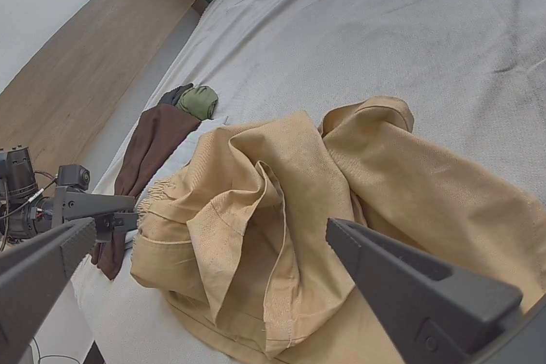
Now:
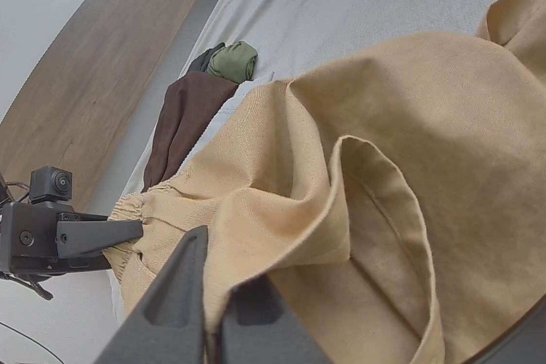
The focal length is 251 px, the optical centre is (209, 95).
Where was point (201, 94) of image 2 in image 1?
[171, 124]
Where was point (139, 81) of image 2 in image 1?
[111, 100]
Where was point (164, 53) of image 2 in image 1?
[137, 78]
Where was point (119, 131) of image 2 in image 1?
[88, 144]
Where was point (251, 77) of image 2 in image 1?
[211, 116]
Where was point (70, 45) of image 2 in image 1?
[52, 58]
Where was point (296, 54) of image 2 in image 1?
[245, 106]
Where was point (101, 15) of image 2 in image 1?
[84, 35]
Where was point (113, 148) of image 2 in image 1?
[81, 159]
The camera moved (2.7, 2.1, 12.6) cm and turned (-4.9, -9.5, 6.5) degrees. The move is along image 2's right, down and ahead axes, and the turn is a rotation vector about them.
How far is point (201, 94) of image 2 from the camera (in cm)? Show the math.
In image 1: (171, 124)
Lens distortion: small
With the camera's turn undone = (171, 124) rotated by (4.9, 9.5, -6.5) degrees = (215, 104)
Parallax in x = 215 - 201 = 14 px
Pixels from centre = 215 - 209 = 6 px
Depth = (focal length · move right - pixels from centre · move ahead) / parallax = (251 · 2.7 - 6 · 12.6) / 14 = (677.7 - 75.6) / 14 = 602.1 / 14 = 43.0 cm
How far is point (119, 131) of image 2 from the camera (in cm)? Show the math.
In image 1: (88, 144)
Lens distortion: too large to triangulate
Depth ≈ 83.4 cm
